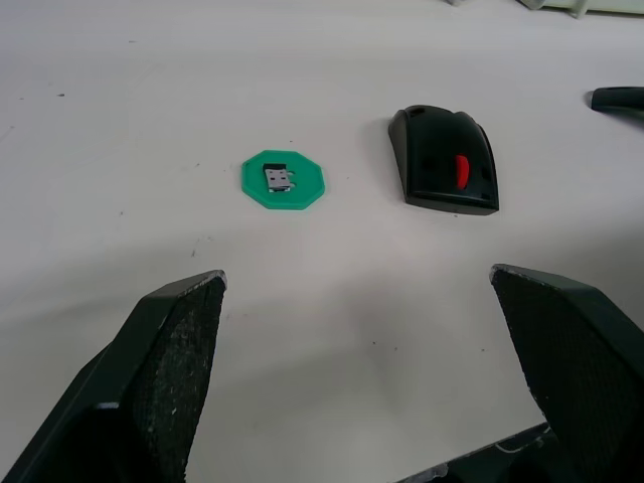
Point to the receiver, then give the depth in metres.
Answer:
(279, 177), 0.231 metres

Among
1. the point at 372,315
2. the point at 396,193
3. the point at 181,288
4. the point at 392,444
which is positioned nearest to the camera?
the point at 181,288

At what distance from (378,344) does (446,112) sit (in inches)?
7.01

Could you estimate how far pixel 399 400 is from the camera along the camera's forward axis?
0.164 meters

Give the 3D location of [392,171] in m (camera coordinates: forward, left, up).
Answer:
(0.269, -0.046, 0.047)

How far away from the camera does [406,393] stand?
16.6cm

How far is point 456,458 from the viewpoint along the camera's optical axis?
15.7cm

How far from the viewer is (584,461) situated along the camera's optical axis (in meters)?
0.068

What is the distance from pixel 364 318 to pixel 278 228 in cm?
6.8

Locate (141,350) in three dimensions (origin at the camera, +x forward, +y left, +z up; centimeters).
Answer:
(6.2, 2.9, -1.7)

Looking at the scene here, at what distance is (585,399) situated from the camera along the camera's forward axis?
68mm

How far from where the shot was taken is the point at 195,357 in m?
0.080

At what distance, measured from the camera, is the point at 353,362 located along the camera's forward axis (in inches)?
6.73

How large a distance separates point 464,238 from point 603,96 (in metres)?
0.276

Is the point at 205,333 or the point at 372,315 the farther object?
the point at 372,315

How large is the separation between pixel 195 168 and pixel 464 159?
16.3 cm

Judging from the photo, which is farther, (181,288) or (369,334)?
(369,334)

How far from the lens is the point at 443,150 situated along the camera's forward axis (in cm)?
24.7
